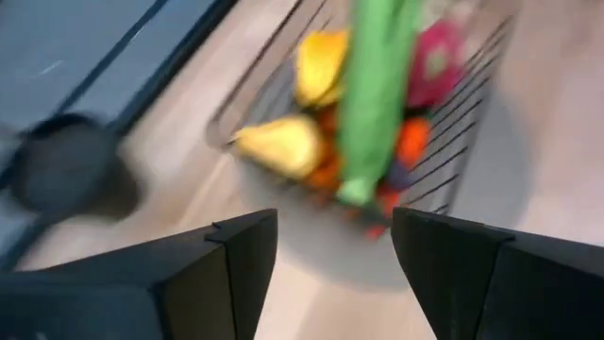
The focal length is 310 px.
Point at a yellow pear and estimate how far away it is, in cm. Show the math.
Position in the image: (279, 143)
Opposite edges: (237, 147), (320, 147)
Span in pixels = 320 - 237 = 83 px
Physical span: about 9.5 cm
Depth = focal length * physical span / span in pixels = 310 * 9.5 / 83 = 35.5 cm
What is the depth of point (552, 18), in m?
0.456
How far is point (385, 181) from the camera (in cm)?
37.1
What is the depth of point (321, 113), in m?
0.404
